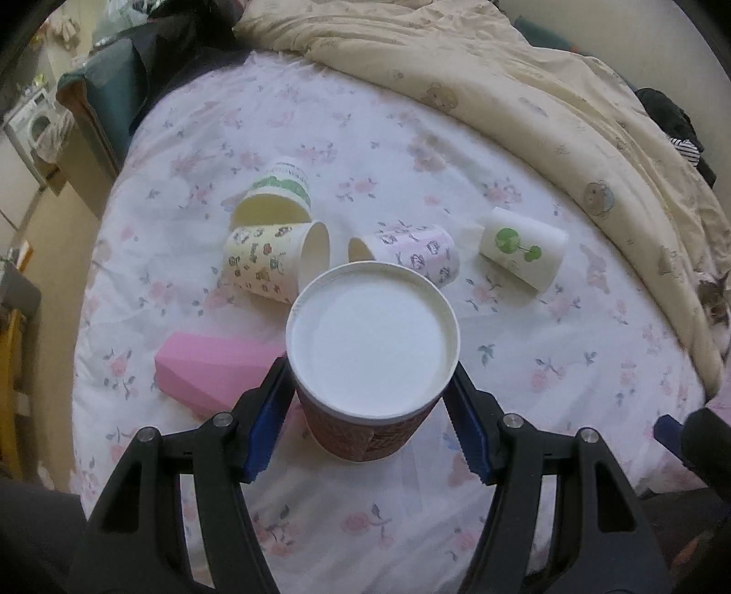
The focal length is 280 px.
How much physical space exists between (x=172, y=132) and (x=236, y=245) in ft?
1.061

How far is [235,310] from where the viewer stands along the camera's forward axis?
8.67 inches

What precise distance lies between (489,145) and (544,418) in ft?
1.198

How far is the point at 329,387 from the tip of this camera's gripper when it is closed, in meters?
0.055

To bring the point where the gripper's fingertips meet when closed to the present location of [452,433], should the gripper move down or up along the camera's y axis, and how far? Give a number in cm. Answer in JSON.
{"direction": "down", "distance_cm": 7.4}

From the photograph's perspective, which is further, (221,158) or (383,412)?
(221,158)

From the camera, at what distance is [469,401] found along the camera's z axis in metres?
0.084

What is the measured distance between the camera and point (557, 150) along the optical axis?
28.4 centimetres

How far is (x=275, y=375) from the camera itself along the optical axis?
0.095m

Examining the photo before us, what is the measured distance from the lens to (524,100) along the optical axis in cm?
31.5

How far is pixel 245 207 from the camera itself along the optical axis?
0.660 feet

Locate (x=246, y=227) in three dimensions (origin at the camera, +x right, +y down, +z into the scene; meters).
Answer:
(-0.094, -0.051, 0.202)

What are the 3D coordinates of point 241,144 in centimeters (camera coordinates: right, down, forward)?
(-17.1, -20.2, 31.7)

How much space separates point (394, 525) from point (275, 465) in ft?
0.327

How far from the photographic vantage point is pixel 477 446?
0.070 metres

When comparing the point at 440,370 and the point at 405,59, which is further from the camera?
the point at 405,59

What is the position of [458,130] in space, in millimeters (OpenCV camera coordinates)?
(138, -246, 359)

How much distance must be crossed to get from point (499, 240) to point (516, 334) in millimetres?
89

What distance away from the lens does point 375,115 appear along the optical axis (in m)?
0.376

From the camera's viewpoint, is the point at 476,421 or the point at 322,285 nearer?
the point at 476,421

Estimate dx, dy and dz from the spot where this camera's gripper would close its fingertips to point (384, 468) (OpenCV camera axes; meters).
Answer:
(0.013, 0.094, 0.048)

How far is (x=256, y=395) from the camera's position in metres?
0.085

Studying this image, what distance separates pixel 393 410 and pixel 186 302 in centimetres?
22.6

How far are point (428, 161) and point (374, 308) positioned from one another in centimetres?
31.0

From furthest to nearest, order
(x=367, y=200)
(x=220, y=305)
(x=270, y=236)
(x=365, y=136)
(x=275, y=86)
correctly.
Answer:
(x=275, y=86) > (x=365, y=136) > (x=367, y=200) > (x=220, y=305) > (x=270, y=236)

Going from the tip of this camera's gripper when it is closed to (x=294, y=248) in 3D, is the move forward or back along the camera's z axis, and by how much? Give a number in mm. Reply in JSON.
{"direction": "forward", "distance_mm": 49}

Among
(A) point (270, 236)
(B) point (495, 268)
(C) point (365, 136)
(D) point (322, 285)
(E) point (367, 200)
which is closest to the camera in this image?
(D) point (322, 285)
